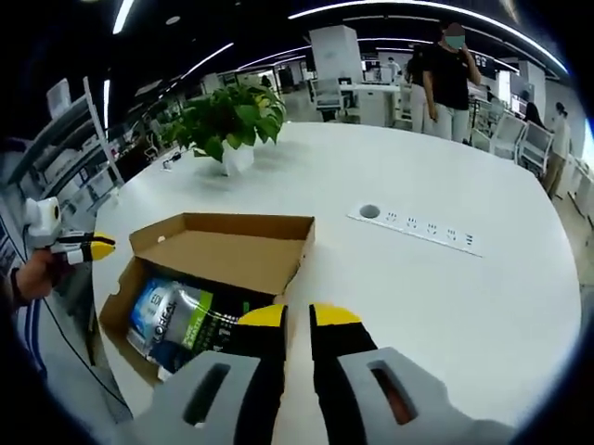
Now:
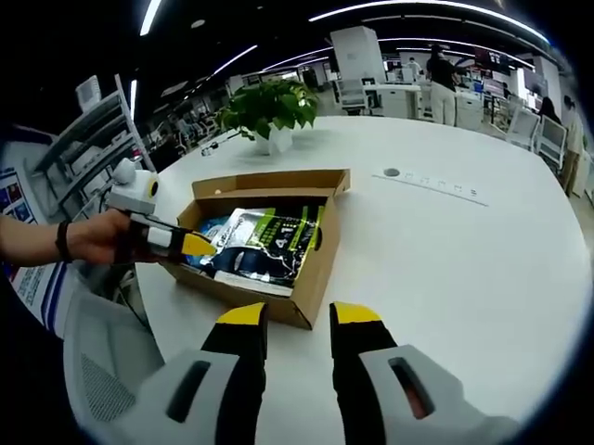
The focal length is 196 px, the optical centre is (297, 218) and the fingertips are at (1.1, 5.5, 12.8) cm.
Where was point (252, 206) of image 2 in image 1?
[191, 280]
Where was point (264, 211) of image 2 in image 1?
[199, 298]
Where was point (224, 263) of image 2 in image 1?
[164, 361]
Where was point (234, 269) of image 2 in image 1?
[174, 371]
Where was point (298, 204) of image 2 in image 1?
[238, 297]
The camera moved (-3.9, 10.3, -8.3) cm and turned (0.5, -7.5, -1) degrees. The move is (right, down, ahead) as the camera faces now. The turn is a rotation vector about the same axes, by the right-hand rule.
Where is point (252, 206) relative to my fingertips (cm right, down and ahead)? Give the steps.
In image 1: (191, 280)
Lens distortion: too large to triangulate
Depth by eye ≈ 32.0 cm
Right of the camera ≈ -7.5 cm
Down from the camera ≈ -2.1 cm
Offset = (right, down, depth) - fingertips = (-7.5, -2.1, 32.0) - (1.1, 5.5, 12.8) = (-8.6, -7.6, 19.2) cm
Is that point where the fingertips would close? no
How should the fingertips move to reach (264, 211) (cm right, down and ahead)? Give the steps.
In image 1: (199, 298)
Lens distortion: too large to triangulate
Depth by eye ≈ 29.6 cm
Right of the camera ≈ -5.2 cm
Down from the camera ≈ -1.1 cm
Offset = (right, down, depth) - fingertips = (-5.2, -1.1, 29.6) - (1.1, 5.5, 12.8) = (-6.3, -6.6, 16.8) cm
Is that point where the fingertips would close? no
